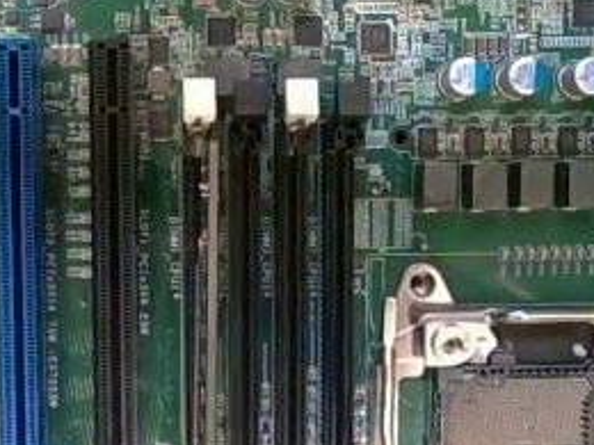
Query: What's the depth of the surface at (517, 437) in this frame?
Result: It's 20.9 cm away.
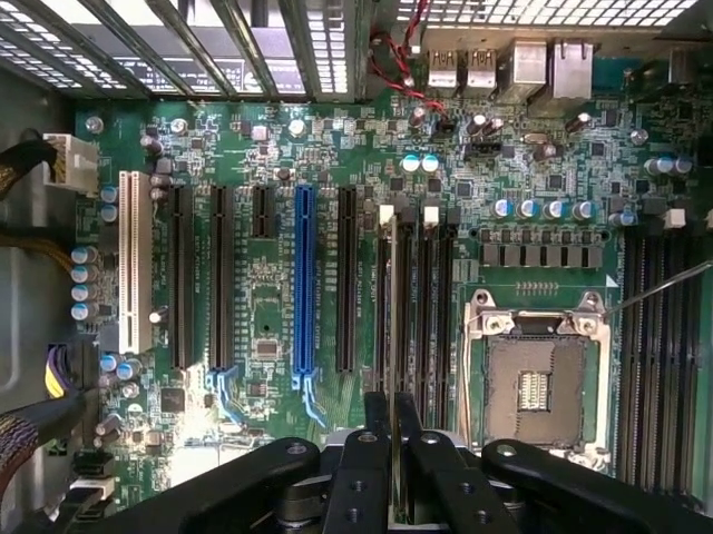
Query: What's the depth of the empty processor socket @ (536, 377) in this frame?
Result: It's 21.9 cm away.
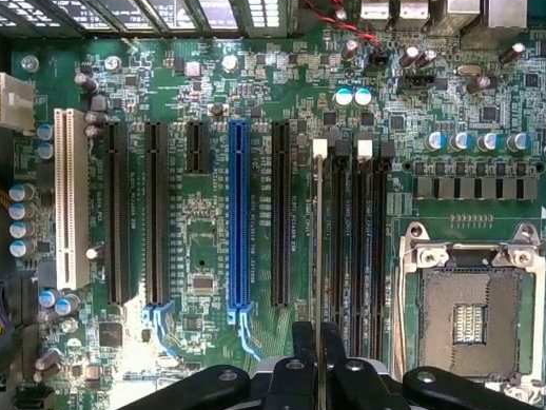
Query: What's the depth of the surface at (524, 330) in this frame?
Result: It's 20.4 cm away.
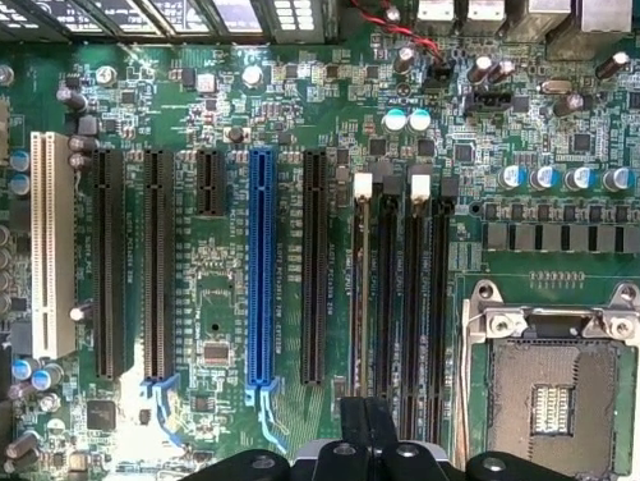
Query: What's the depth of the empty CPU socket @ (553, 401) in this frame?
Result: It's 19.5 cm away.
